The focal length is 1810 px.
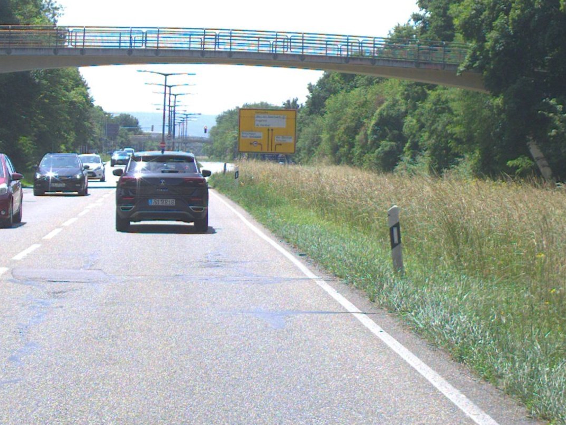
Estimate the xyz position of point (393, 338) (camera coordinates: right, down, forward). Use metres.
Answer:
(0.90, 1.02, 14.89)

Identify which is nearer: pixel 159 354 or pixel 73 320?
pixel 159 354

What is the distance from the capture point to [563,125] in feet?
241

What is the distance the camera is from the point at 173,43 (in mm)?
79707

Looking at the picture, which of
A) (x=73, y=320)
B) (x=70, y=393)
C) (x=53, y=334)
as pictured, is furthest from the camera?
(x=73, y=320)

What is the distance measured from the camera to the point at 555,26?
7312 cm

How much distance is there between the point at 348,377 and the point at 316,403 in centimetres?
124

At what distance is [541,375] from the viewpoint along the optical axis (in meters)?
11.5

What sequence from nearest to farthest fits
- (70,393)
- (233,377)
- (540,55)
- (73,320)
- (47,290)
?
(70,393) < (233,377) < (73,320) < (47,290) < (540,55)

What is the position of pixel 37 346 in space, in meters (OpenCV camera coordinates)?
(-1.90, 1.03, 13.95)

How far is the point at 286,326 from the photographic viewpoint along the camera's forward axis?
15.9 metres

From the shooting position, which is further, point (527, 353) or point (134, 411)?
point (527, 353)

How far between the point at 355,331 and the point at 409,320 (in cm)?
110

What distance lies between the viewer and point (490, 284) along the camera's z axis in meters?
20.5

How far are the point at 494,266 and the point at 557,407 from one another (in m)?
12.7

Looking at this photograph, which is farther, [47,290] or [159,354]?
[47,290]

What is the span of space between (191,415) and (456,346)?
397 centimetres

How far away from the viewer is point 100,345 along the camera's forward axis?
46.1 ft

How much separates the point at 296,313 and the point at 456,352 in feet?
11.4

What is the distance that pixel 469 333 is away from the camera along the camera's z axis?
14173 mm

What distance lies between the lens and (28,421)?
10056mm

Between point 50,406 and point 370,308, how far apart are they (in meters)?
7.20

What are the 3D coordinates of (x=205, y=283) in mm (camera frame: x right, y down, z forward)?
(-882, 805, 20656)
